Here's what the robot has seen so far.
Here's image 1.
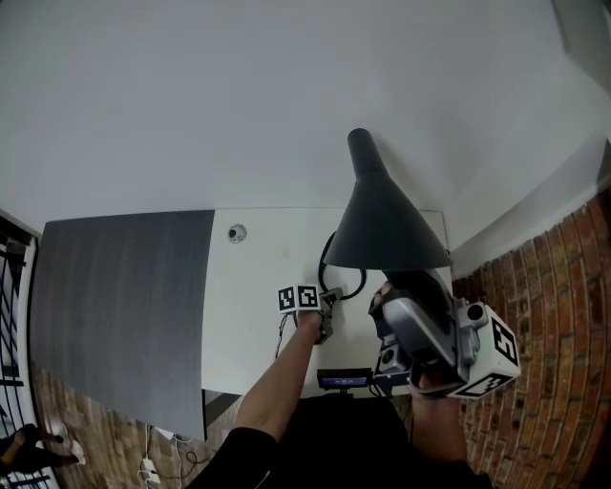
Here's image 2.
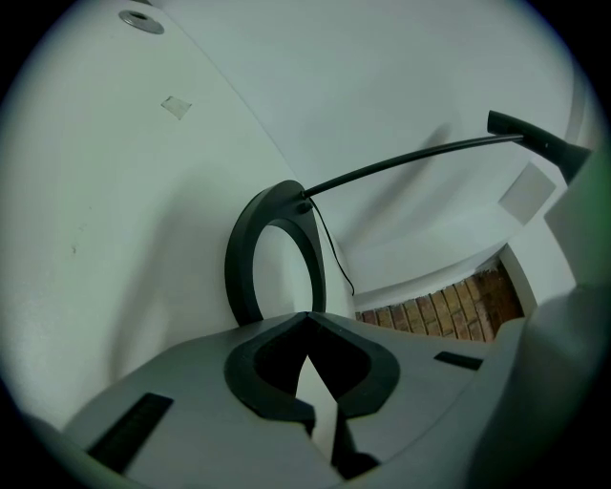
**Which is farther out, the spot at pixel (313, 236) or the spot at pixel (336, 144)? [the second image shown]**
spot at pixel (336, 144)

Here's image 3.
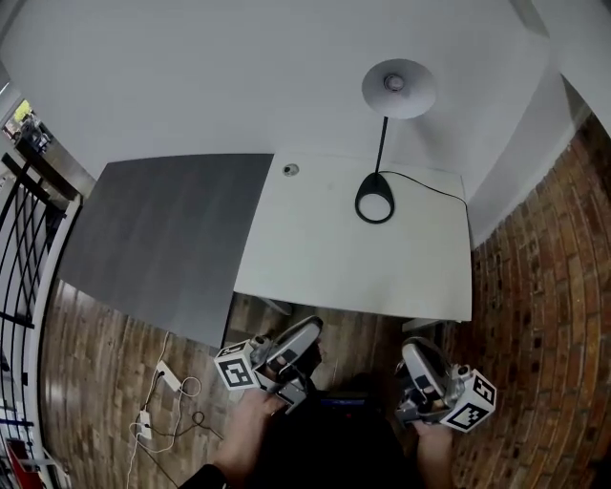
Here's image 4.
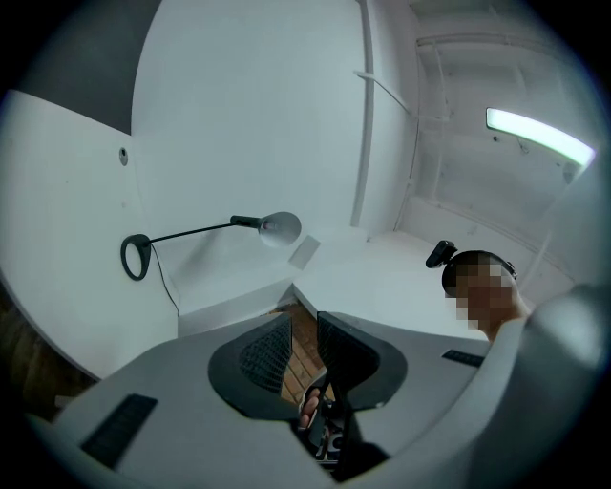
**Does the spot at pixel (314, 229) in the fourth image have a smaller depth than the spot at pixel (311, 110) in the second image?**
no

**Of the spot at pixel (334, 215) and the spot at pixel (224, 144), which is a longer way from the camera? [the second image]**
spot at pixel (334, 215)

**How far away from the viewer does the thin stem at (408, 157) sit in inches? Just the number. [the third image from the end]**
5.1

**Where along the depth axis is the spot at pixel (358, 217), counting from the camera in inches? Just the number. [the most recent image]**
43.5

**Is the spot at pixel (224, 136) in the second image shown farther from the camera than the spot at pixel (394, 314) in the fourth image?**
no

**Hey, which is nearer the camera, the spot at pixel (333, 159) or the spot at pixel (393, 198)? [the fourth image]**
spot at pixel (333, 159)

